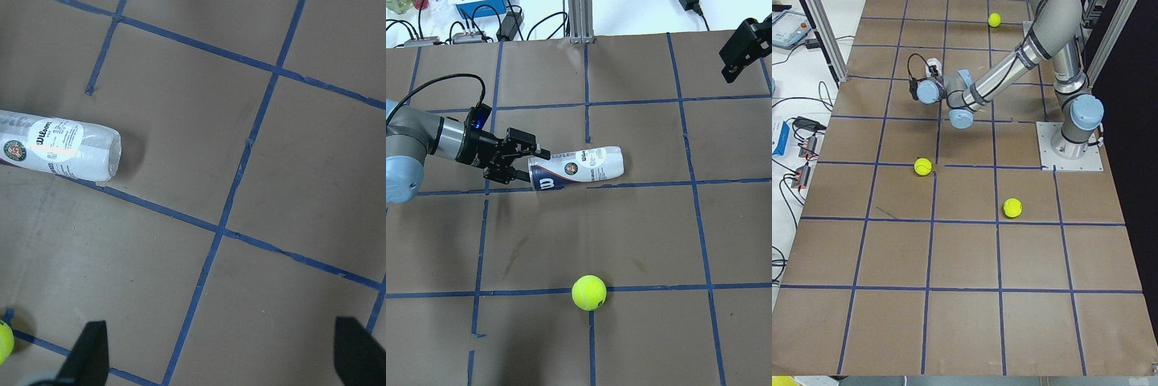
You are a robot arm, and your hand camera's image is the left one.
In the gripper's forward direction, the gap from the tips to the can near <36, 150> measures 12.3 inches.
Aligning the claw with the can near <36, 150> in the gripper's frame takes 8.1 inches to the left and 3.3 inches up.
